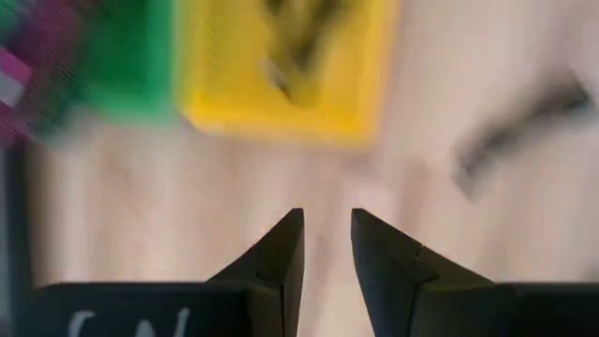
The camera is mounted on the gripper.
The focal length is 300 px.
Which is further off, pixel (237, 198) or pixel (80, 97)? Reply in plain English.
Of pixel (237, 198) and pixel (80, 97), the more distant from the viewpoint is pixel (237, 198).
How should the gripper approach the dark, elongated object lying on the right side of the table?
It should line up its jaws on either side of the object's narrow width and close gently.
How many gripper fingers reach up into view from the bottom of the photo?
Two gripper fingers are in view.
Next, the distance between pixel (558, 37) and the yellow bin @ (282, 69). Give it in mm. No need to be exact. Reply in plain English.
Between pixel (558, 37) and the yellow bin @ (282, 69), the distance is 203 mm.
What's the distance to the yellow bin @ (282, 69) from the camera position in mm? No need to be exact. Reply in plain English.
The distance from the camera to the yellow bin @ (282, 69) is 222 mm.
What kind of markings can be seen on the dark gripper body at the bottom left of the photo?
There are pale, whitish marks, partly cut off by the bottom edge.
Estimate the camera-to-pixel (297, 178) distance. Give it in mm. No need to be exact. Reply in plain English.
Pixel (297, 178) lies at roughly 243 mm from the camera.
